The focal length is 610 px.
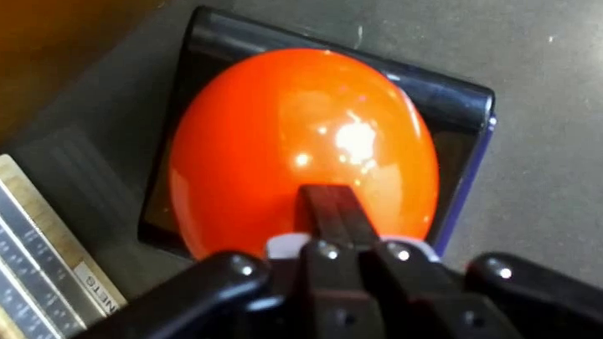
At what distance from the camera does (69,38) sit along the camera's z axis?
224mm

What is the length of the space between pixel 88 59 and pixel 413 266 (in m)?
0.21

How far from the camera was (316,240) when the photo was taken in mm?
134

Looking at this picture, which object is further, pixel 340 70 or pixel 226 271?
pixel 340 70

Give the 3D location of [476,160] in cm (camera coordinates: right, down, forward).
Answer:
(5.8, -0.3, 21.7)

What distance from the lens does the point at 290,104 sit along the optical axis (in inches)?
7.08

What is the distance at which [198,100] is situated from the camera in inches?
7.77

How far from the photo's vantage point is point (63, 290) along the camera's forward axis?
28.4cm

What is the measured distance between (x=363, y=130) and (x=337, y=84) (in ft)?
0.06

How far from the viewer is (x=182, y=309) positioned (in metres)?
0.10

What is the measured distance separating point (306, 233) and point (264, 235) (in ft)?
0.09

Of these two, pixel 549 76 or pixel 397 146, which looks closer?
pixel 397 146

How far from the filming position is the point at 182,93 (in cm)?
22.0

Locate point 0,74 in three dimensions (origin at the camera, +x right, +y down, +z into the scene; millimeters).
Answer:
(-105, -33, 203)

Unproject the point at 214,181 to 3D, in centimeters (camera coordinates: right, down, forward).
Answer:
(-2.6, 0.3, 18.1)

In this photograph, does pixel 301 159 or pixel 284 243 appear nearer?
pixel 284 243

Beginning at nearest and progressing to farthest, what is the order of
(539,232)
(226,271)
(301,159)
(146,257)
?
(226,271) → (301,159) → (539,232) → (146,257)

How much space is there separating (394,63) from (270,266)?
11.5 cm

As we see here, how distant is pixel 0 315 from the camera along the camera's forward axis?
24.0 centimetres

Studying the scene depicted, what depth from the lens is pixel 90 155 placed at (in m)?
0.32

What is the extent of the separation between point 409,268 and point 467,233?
187 millimetres

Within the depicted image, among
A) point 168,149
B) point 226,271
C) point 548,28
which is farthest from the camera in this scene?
point 548,28

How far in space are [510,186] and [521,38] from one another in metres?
0.07
